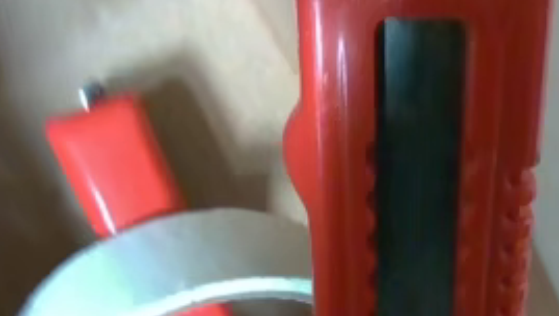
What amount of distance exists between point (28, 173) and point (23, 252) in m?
0.022

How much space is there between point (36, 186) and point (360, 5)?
0.502ft

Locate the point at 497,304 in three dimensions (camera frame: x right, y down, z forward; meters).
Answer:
(0.023, 0.016, 0.068)

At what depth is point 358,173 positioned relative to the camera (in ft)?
0.218

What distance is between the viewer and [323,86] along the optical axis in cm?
6.5

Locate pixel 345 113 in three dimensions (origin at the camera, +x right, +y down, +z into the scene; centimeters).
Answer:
(0.7, -0.4, 6.5)

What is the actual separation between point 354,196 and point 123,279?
0.099 metres

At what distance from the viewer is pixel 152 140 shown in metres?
0.182

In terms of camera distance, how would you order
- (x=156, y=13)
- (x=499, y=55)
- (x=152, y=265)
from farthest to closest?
(x=156, y=13)
(x=152, y=265)
(x=499, y=55)

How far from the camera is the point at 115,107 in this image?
179mm

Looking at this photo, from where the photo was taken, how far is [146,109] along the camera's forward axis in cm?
19.9

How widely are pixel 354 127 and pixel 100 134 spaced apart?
12.3 cm

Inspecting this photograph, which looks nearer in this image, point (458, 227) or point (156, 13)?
point (458, 227)

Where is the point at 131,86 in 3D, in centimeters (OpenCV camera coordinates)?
(-3.9, -1.9, 19.7)

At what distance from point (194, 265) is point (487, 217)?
10.1 centimetres

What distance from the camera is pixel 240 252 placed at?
16.2 centimetres

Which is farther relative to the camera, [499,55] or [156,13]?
[156,13]

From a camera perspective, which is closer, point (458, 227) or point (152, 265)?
point (458, 227)

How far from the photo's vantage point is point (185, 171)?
0.205 meters

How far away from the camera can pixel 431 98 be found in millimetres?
64

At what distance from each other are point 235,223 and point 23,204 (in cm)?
6.4

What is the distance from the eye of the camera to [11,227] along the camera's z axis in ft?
0.643

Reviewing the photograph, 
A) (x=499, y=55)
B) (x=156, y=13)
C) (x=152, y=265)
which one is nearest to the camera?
(x=499, y=55)
